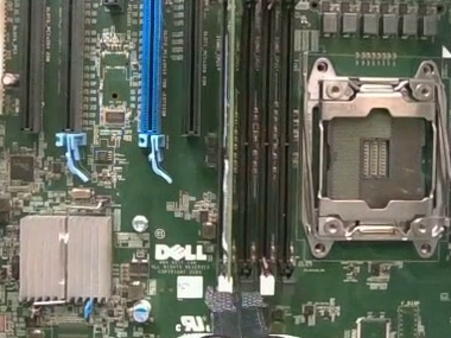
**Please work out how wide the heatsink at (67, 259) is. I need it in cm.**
~4.4 centimeters

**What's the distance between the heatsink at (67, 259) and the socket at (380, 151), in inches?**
~6.7 inches

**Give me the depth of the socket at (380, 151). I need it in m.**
~0.242 meters

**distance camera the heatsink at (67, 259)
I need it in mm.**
~234 millimeters

